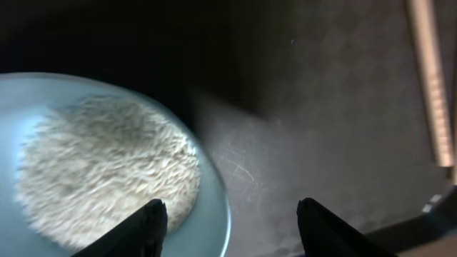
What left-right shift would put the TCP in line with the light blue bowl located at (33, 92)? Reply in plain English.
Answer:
8.5 cm left, roughly.
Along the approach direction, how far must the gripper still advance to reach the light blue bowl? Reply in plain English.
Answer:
It's 2.6 cm.
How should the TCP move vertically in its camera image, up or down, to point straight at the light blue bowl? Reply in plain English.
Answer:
It has to go up to point at the light blue bowl.
